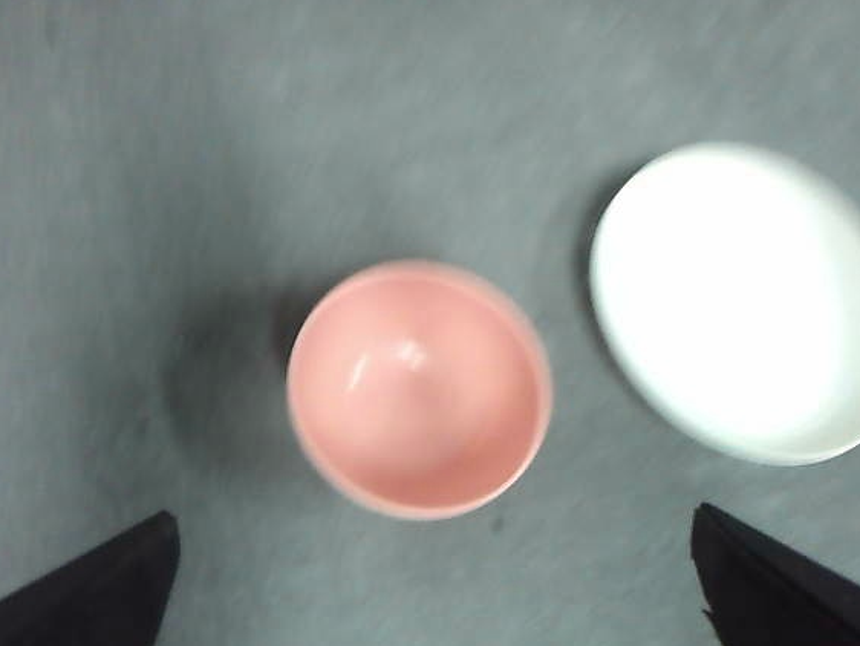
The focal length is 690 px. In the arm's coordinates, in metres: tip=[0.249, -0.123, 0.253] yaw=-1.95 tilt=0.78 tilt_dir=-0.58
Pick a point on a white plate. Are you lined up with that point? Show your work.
White plate: pixel (752, 302)
Going straight down, the gripper lands at: (352, 609)
Gap right in the image ≈ 0.237 m
Gap up in the image ≈ 0.178 m
Image right, in the arm's axes = (cos(yaw), sin(yaw)) = (cos(-1.95), sin(-1.95)) = (-0.370, -0.929)
Image up, in the arm's axes = (-sin(yaw), cos(yaw)) = (0.929, -0.370)
Move = gap right · image right + gap up · image up = 0.237 · (-0.370, -0.929) + 0.178 · (0.929, -0.370) = (0.078, -0.286) m
New position = tip + move = (0.249, -0.123) + (0.078, -0.286) = (0.327, -0.409) m
Length of the move = √(0.078² + (-0.286)²) = 0.296 m
Lined up (within 0.02 m)? 0.296 ≥ 0.02, so no
